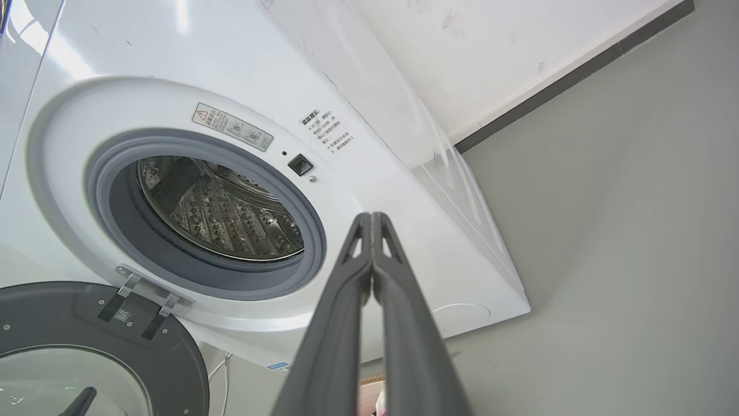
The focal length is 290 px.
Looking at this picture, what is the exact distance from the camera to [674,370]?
0.344 m

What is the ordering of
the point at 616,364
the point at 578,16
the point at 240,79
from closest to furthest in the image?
the point at 240,79 < the point at 616,364 < the point at 578,16

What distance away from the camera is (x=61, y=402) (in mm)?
389

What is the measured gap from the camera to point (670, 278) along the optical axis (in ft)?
1.326

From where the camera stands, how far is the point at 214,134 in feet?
1.012

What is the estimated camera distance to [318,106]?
0.263m

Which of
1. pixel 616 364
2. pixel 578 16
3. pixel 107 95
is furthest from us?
pixel 578 16

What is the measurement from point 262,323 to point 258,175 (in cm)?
36.4

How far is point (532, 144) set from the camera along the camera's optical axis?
2.506 feet

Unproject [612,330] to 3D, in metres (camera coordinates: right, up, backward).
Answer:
(0.376, -0.194, -0.417)

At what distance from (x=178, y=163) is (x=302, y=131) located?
0.533m

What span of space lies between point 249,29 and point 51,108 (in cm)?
24.8

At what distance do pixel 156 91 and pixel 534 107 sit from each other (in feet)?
3.003

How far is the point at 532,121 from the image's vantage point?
816 millimetres

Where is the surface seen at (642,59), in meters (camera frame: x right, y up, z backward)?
(0.692, 0.361, -0.672)

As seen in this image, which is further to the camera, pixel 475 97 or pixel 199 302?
pixel 475 97

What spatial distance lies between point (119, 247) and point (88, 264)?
0.227 feet

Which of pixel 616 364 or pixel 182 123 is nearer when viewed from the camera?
pixel 182 123

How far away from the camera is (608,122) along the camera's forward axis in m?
0.639

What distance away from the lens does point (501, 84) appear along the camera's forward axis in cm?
80.3

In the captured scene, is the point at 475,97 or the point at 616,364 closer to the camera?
the point at 616,364

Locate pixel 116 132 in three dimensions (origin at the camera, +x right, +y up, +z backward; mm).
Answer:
(-282, 81, -310)

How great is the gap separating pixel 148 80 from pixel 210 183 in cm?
56.2
